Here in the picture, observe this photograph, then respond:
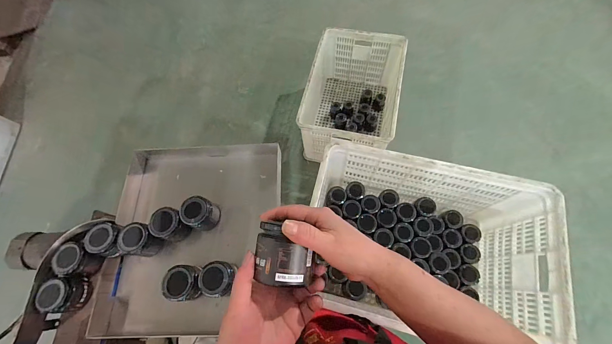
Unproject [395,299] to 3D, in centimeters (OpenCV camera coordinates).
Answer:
(10.0, 14.2, 29.8)

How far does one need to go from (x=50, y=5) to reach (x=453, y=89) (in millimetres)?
2796

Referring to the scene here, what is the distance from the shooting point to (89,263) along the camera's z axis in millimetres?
570

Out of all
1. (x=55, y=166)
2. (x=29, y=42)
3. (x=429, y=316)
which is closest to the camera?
(x=429, y=316)

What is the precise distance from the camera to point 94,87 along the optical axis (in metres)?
1.630

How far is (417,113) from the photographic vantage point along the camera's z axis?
6.267ft

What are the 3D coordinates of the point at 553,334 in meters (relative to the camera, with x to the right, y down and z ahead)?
(0.545, 0.358, 0.589)

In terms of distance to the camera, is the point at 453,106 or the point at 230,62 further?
the point at 230,62

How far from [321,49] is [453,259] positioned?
3.400ft

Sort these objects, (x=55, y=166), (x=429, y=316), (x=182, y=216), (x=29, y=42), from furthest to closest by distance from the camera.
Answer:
(x=29, y=42) > (x=55, y=166) > (x=182, y=216) > (x=429, y=316)

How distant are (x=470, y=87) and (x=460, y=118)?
0.180 metres

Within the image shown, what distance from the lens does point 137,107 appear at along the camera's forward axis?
5.375 ft

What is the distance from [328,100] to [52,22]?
189.3 centimetres

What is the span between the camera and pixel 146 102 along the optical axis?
1660 millimetres

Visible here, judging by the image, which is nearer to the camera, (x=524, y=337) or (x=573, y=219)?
(x=524, y=337)

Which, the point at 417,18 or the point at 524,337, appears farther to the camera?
the point at 417,18

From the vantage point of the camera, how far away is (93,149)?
1520 mm

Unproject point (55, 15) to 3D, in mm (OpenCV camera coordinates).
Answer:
(-1681, -1053, 1792)

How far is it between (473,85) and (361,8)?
3.046 feet

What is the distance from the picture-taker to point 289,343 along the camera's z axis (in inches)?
11.28

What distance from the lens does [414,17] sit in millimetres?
1760

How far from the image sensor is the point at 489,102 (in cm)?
139.8

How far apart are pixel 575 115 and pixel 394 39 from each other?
1.049m
